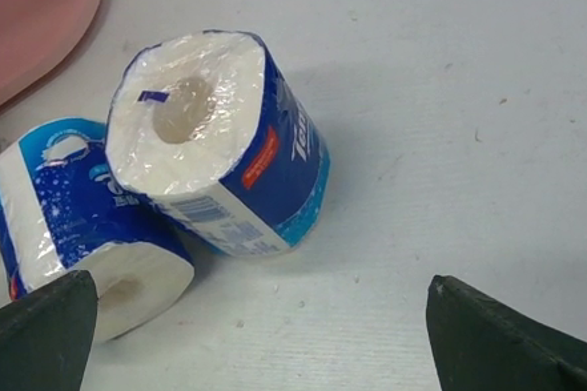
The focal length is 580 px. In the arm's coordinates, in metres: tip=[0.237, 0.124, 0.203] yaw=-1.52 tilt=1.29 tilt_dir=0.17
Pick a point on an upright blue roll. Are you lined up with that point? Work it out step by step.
Upright blue roll: at (217, 141)
Going straight down, the gripper lands at: (403, 375)
Offset right in the image ≈ -0.067 m
Offset up in the image ≈ 0.108 m
Image right, in the arm's axes = (cos(yaw), sin(yaw)) = (cos(-1.52), sin(-1.52)) = (0.051, -0.999)
Image up, in the arm's axes = (-sin(yaw), cos(yaw)) = (0.999, 0.051)
Move = offset right × image right + offset up × image up = -0.067 × (0.051, -0.999) + 0.108 × (0.999, 0.051) = (0.104, 0.072) m
Target = tip + move = (0.237, 0.124) + (0.104, 0.072) = (0.341, 0.196) m
Distance to move = √(0.104² + 0.072²) = 0.126 m
Lined up (within 0.02 m)? 0.126 ≥ 0.02, so no
